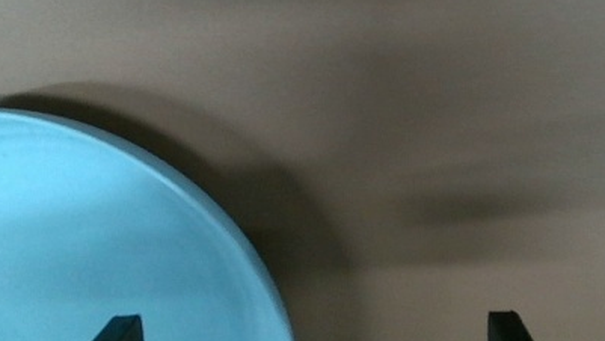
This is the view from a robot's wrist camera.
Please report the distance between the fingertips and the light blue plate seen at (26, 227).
around 14.3 cm

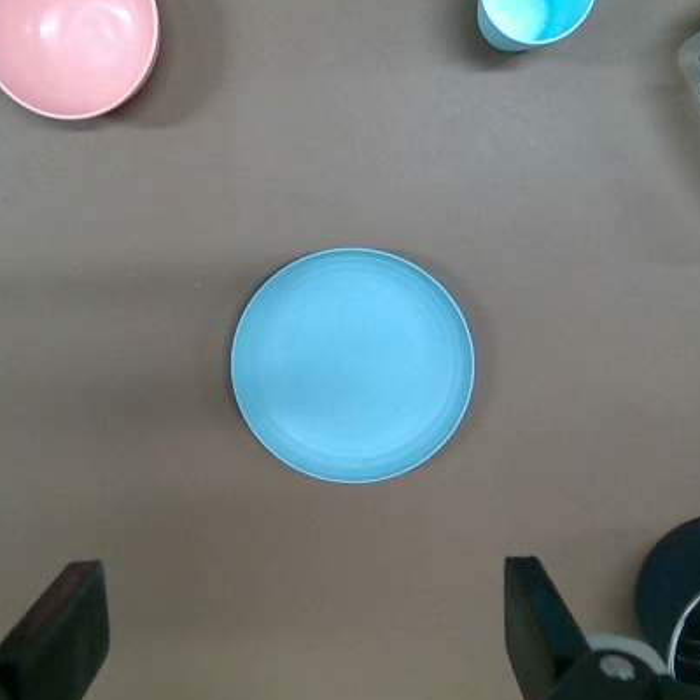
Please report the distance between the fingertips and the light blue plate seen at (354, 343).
around 40.6 cm

